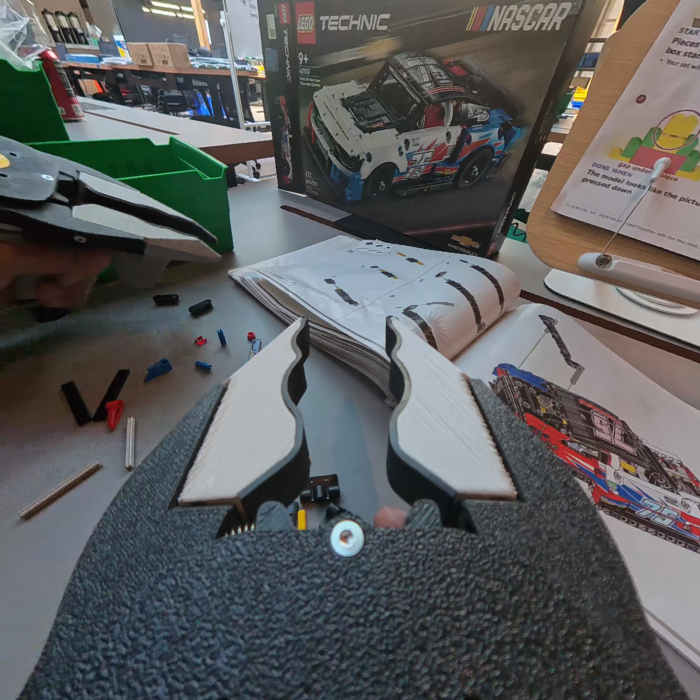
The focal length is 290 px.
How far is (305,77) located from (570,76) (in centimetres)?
36.7

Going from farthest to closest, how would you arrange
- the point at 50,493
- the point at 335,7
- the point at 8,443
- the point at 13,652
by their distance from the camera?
the point at 335,7, the point at 8,443, the point at 50,493, the point at 13,652

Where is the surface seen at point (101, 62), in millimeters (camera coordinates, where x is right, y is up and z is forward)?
(-2536, 2934, 2994)

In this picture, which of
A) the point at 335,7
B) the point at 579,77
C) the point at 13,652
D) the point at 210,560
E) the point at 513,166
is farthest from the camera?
the point at 579,77

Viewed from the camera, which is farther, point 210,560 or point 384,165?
point 384,165

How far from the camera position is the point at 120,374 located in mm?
237

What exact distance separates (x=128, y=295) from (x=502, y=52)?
0.47 meters

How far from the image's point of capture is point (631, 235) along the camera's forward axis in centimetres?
26.6

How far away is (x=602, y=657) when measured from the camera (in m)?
0.04

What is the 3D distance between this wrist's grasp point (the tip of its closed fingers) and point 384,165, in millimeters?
402

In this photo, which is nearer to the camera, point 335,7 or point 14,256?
point 14,256

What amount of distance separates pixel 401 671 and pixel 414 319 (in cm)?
21.3

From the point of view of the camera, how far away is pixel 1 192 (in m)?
0.17

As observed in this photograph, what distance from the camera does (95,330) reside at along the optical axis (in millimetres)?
279

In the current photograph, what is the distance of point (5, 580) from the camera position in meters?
0.15

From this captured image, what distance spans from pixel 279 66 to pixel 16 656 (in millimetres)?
686

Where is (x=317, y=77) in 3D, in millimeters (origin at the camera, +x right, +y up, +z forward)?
(-50, 416, 448)

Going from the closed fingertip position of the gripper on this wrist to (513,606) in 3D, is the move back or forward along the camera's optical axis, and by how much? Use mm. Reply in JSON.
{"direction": "back", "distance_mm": 109}

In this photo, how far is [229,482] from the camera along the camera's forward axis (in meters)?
0.06

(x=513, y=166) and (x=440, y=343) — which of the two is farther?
(x=513, y=166)

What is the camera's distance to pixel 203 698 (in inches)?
1.43

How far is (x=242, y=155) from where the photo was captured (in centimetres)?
61.0

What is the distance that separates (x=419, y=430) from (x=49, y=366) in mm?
316

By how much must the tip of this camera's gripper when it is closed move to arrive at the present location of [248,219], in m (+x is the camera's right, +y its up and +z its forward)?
(-0.171, 0.205, 0.340)

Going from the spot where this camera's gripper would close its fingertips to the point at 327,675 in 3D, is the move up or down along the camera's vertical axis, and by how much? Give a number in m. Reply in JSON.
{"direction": "down", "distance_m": 0.056}

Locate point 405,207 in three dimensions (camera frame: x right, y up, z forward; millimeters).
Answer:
(86, 221, 457)
